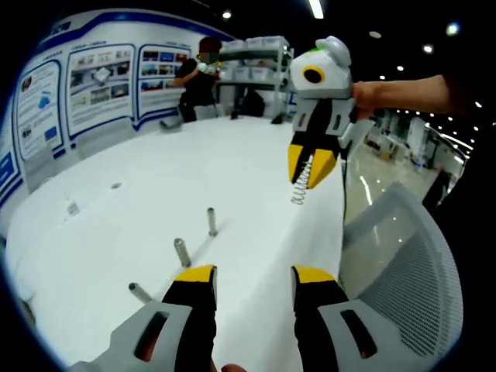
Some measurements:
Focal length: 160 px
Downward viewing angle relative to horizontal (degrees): 31
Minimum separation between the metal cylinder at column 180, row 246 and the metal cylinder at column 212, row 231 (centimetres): 6.5
